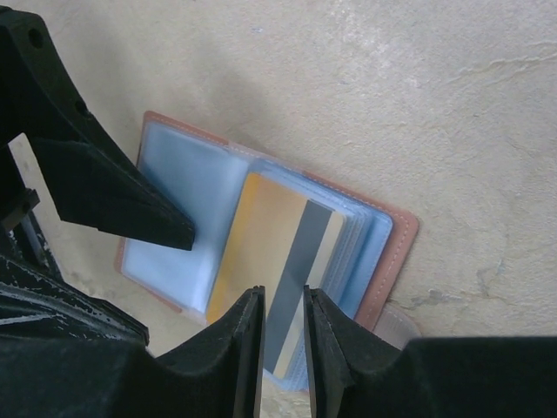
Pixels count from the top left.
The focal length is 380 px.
Work out which of the spot at pixel (508, 107) and the spot at pixel (222, 45) is closer to the camera.
Answer:
the spot at pixel (508, 107)
What is the distance between the camera and the spot at pixel (324, 158)?
Answer:
approximately 17.7 cm
From this vantage point, how far off is the spot at pixel (379, 68)?
Answer:
approximately 16.0 cm
How far back from the lens is the spot at pixel (445, 92)?
Answer:
approximately 14.8 cm
Say the depth of the spot at pixel (340, 124).
Answer:
approximately 17.1 cm
Is the spot at pixel (292, 20) less than 7 cm out from the lens?
Answer:
no
Estimate, in the real 3D scene, the distance from the spot at pixel (445, 92) to the spot at pixel (292, 20).
Answer:
approximately 8.0 cm
